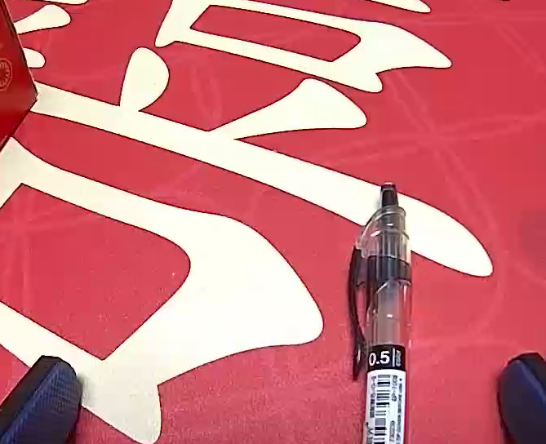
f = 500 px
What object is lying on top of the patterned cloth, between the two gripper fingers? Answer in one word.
Pen
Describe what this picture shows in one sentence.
A clear and black pen with a barcode label lies on a red surface printed with large cream-coloured characters, with dark gripper tips at the bottom corners and part of a red object at the left edge.
In terms of distance from the camera, does the red mat @ (463, 119) exceed the surface at (175, 8)? Yes or no?
No.
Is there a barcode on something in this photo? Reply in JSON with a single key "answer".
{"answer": "yes"}
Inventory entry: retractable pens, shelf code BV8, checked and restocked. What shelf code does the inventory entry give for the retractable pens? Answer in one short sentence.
The shelf code is BV8.
